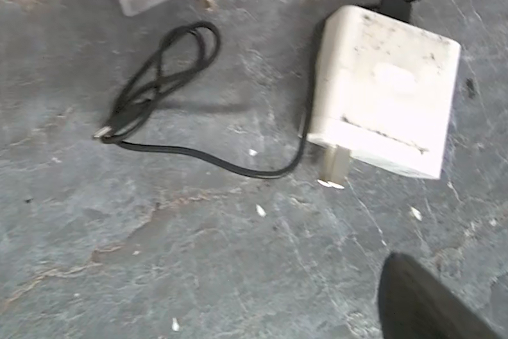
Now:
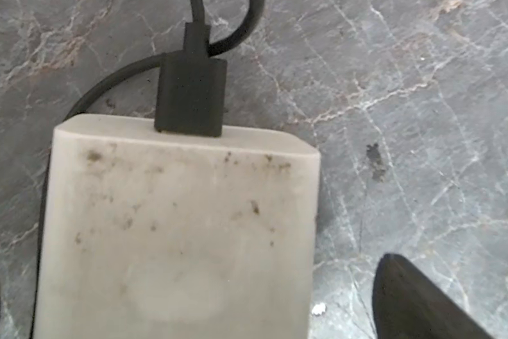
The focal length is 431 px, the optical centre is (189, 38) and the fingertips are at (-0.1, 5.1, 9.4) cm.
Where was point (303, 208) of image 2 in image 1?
[452, 62]
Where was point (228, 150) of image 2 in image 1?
[422, 30]
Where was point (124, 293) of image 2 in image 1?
[372, 75]
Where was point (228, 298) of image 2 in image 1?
[417, 89]
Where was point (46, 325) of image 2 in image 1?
[338, 80]
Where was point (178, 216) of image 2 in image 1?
[399, 51]
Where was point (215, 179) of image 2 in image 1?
[416, 40]
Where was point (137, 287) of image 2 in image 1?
[378, 75]
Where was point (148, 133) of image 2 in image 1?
[386, 17]
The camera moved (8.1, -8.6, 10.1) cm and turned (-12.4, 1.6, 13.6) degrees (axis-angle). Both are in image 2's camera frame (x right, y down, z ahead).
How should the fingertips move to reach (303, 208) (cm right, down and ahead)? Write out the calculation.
Match in image 1: (452, 62)
Lens distortion: small
With the camera's turn undone = (452, 62) rotated by (12.4, -1.6, -13.6) degrees = (430, -93)
Parallax in y = -93 - 208 = -301 px
Pixels from centre = -93 - 38 = -131 px
Depth = (focal length * move down - pixels from centre * move ahead) / parallax = (431 * (-8.6) - (-131) * 10.1) / (-301) = (-3706.6 - (-1323.1)) / (-301) = -2383.5 / (-301) = 7.9 cm
Right of the camera ≈ 2.1 cm
Down from the camera ≈ 2.9 cm
Offset = (right, down, depth) - fingertips = (2.1, 2.9, 7.9) - (-0.1, 5.1, 9.4) = (2.2, -2.2, -1.5) cm
If I closed now, would that point be between the fingertips? no
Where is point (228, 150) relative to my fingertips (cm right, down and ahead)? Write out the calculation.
Match in image 1: (422, 30)
Lens distortion: small
With the camera's turn undone = (422, 30) rotated by (12.4, -1.6, -13.6) degrees = (396, -119)
Parallax in y = -119 - 150 = -269 px
Pixels from centre = -119 - 38 = -157 px
Depth = (focal length * move down - pixels from centre * move ahead) / parallax = (431 * (-8.6) - (-157) * 10.1) / (-269) = (-3706.6 - (-1585.7)) / (-269) = -2120.9 / (-269) = 7.9 cm
Right of the camera = (x - centre x) * depth / focal length = (228 - 189) * 7.9 / 431 = 0.7 cm
Down from the camera = (y - centre y) * depth / focal length = (150 - 38) * 7.9 / 431 = 2.1 cm
Offset = (right, down, depth) - fingertips = (0.7, 2.1, 7.9) - (-0.1, 5.1, 9.4) = (0.8, -3.0, -1.5) cm
If I closed now, would that point be between the fingertips? no
